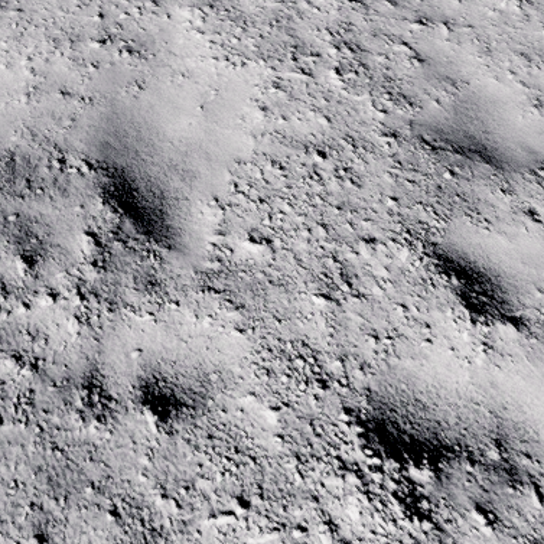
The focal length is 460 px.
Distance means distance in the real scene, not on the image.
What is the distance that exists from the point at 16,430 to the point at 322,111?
292cm

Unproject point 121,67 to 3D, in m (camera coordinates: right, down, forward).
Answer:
(-1.27, -1.75, 3.82)

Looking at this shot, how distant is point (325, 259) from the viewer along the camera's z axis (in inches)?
120

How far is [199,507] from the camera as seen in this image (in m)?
2.56

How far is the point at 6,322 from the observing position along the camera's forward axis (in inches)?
117

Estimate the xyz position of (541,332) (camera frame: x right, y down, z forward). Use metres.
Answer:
(1.66, 0.36, 2.81)

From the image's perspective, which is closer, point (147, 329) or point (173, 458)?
point (173, 458)

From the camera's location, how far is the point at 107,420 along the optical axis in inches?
108

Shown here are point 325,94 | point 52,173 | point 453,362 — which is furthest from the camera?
point 325,94

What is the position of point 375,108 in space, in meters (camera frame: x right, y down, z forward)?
(0.84, -1.32, 3.57)

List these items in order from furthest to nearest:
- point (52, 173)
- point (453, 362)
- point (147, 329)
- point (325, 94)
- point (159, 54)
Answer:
point (159, 54) > point (325, 94) > point (52, 173) > point (147, 329) > point (453, 362)

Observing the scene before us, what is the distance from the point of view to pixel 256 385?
9.09 ft

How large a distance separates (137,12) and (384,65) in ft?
7.60

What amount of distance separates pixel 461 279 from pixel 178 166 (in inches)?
84.3

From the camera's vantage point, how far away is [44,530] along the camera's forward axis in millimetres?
2554

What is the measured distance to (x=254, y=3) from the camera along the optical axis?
4.12m

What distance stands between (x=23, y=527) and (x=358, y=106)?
11.2 feet

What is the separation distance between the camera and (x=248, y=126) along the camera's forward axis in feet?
11.6

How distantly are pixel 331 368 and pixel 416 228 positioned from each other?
3.69 ft

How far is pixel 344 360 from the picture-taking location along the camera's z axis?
9.17ft

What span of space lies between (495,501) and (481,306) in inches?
41.6

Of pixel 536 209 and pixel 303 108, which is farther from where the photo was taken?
pixel 303 108

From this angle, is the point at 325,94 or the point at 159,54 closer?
the point at 325,94
